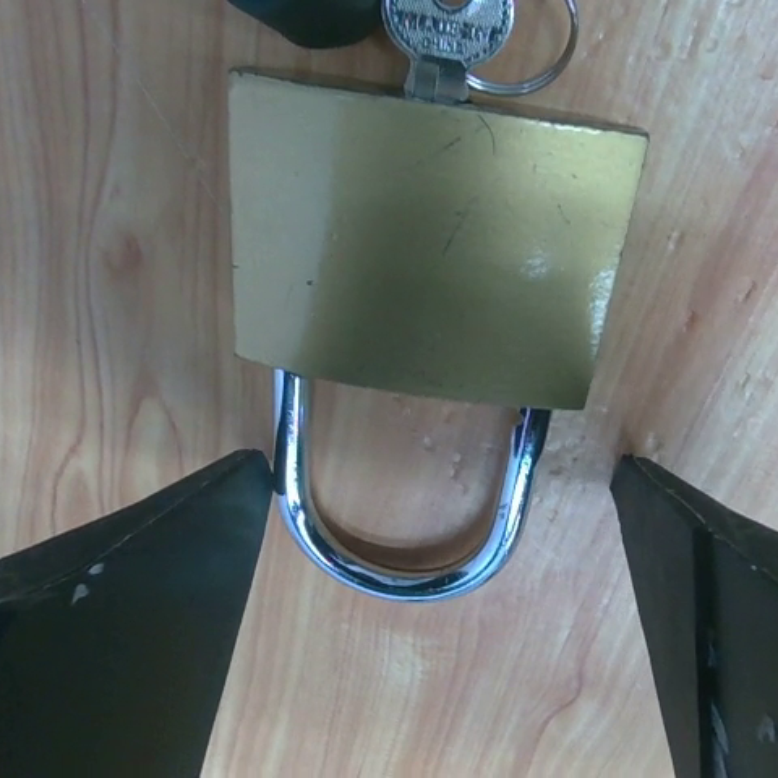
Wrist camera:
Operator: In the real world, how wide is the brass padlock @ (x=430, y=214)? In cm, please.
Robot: 6.5
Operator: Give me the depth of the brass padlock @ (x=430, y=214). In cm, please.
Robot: 11.4
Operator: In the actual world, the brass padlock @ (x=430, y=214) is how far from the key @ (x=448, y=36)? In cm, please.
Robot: 2.7
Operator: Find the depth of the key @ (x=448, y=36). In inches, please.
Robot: 4.3
